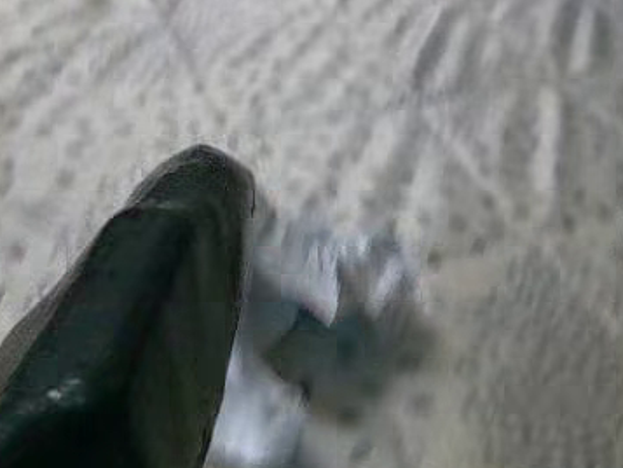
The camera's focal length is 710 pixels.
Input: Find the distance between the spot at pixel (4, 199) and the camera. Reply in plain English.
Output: 291 millimeters, roughly.
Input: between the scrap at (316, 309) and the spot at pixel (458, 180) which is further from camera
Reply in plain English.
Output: the spot at pixel (458, 180)
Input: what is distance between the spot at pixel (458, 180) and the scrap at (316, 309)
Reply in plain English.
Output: About 144 millimeters, straight-line.
